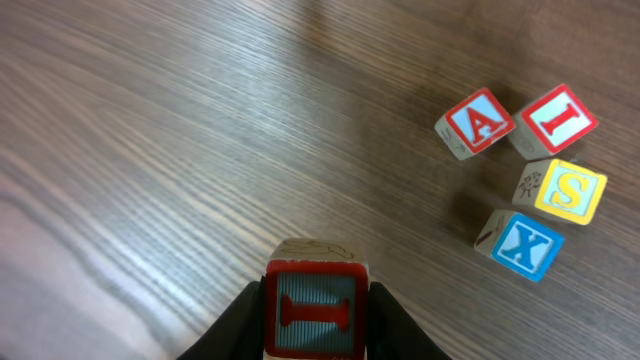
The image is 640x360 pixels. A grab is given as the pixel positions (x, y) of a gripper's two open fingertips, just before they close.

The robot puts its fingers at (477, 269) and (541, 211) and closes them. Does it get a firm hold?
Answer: No

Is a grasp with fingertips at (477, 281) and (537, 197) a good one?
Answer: No

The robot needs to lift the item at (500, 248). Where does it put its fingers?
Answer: [[480, 198], [531, 286]]

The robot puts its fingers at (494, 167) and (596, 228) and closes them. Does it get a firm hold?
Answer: Yes

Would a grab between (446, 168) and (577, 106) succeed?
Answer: Yes

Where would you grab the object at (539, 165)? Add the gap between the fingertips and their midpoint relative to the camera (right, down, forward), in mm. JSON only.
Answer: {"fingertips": [[439, 156], [544, 74]], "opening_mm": 82, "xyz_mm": [111, -40, 205]}

